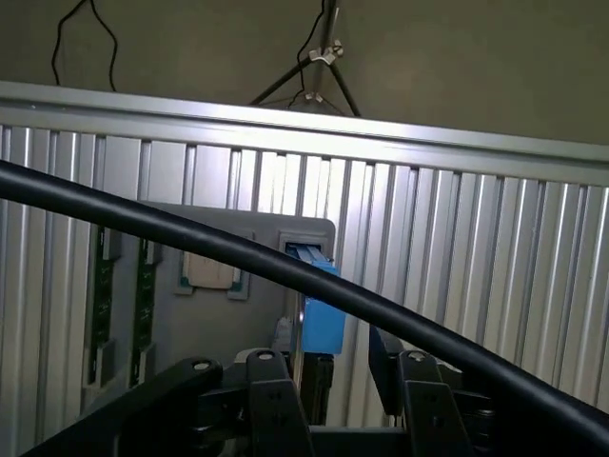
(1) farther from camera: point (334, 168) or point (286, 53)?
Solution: point (286, 53)
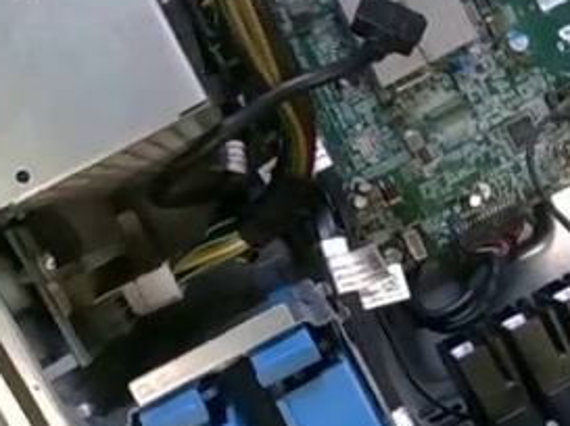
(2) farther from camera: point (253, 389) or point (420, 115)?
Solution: point (420, 115)
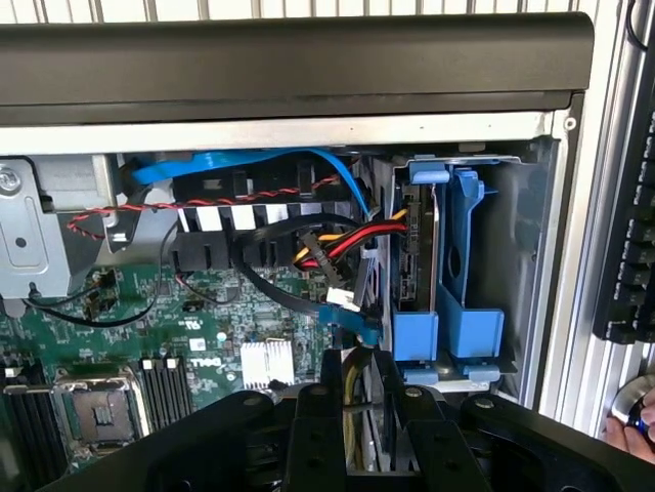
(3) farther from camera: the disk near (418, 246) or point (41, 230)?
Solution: point (41, 230)
